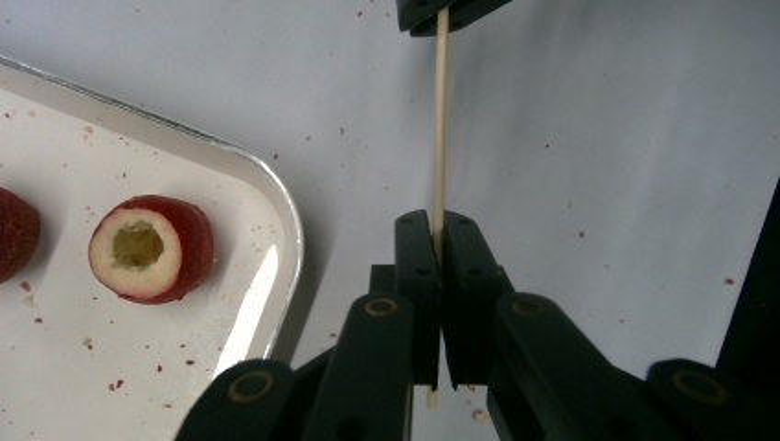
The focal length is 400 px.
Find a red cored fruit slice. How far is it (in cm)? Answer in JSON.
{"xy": [153, 239], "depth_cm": 11.2}
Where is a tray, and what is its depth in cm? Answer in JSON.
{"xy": [113, 362], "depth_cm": 12.5}
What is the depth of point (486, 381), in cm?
7.5
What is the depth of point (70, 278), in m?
0.12
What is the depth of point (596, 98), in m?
0.13
